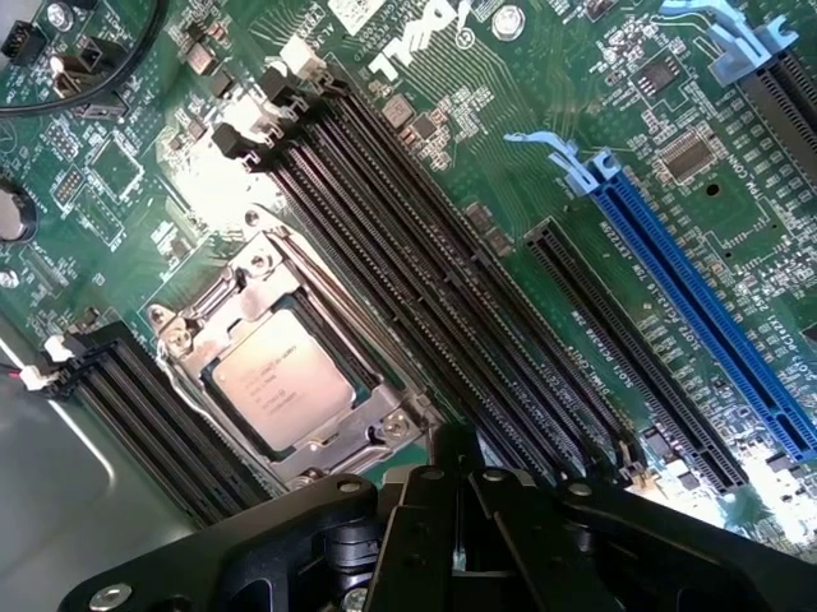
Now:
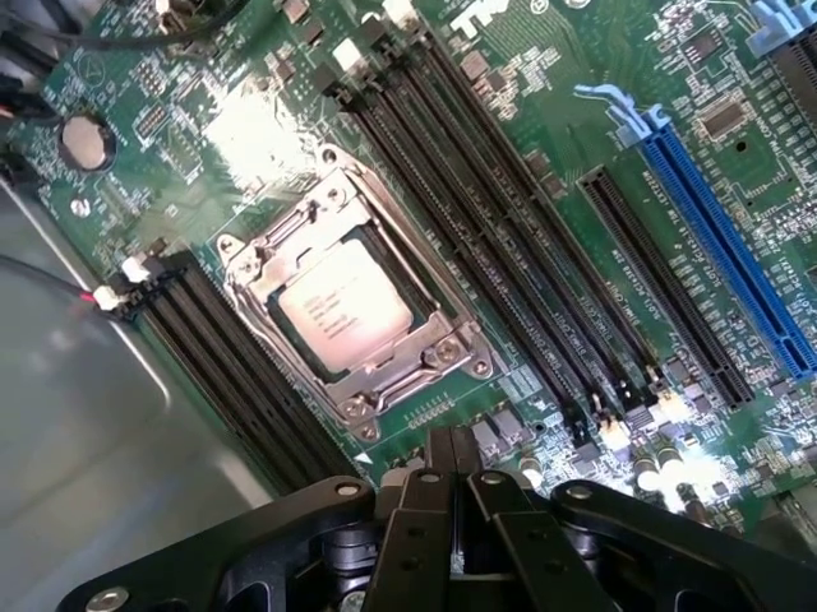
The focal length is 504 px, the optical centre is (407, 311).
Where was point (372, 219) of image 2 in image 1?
[301, 286]
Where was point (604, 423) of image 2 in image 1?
hidden
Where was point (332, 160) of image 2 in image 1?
[256, 221]
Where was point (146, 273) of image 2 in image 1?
[69, 352]
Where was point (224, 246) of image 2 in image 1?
[155, 316]
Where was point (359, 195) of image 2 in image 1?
[285, 260]
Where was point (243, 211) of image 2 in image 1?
[171, 278]
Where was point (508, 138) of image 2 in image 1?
[443, 190]
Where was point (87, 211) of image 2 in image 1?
[15, 281]
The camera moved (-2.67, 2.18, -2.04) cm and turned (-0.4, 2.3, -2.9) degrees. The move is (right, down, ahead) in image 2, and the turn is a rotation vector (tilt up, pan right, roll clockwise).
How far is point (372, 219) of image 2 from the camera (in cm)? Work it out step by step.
Same point in image 1: (301, 286)
Lens distortion: small
With the camera's turn undone = (301, 286) rotated by (0.4, -2.3, 2.9) degrees = (281, 276)
Disparity in x = 281 - 372 = -91 px
Pixels from centre = 281 - 407 = -126 px
Depth = (focal length * move right - pixels from centre * move ahead) / disparity = (504 * (-2.67) - (-126) * (-2.04)) / (-91) = (-1345.68 - 257.04) / (-91) = -1602.72 / (-91) = 17.6 cm
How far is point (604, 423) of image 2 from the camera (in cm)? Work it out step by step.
Same point in image 1: hidden, so can't triangulate
Depth ≈ 17.0 cm
